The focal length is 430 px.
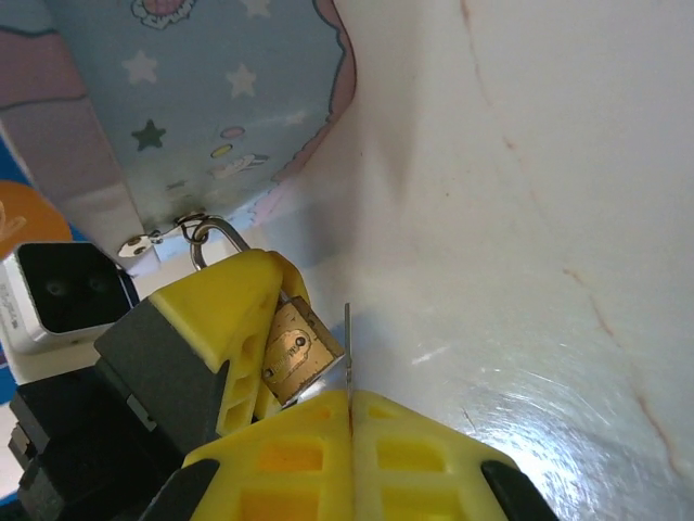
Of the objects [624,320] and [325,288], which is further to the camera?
[325,288]

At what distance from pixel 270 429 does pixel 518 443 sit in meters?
0.068

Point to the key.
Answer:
[347,339]

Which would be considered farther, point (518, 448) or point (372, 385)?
point (372, 385)

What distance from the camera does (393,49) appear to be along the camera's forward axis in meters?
0.089

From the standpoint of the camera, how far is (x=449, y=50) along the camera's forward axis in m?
0.076

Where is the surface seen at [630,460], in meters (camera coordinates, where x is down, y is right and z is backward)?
(0.037, 0.053, -0.077)

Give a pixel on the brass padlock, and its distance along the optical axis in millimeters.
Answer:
[295, 350], 142 millimeters

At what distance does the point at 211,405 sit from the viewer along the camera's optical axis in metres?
0.128

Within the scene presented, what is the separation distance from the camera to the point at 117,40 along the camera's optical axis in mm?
73

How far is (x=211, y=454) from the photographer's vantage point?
0.065m

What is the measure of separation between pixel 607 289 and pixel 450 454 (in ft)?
0.119

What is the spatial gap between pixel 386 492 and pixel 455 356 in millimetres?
64

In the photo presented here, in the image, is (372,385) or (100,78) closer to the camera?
(100,78)

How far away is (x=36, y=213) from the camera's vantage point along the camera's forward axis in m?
0.638

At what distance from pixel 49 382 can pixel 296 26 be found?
0.143m

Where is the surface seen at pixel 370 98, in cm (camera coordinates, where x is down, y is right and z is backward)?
(-3.9, 0.7, -10.4)

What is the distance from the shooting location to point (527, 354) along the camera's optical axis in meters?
0.090

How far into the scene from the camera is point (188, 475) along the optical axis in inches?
2.35
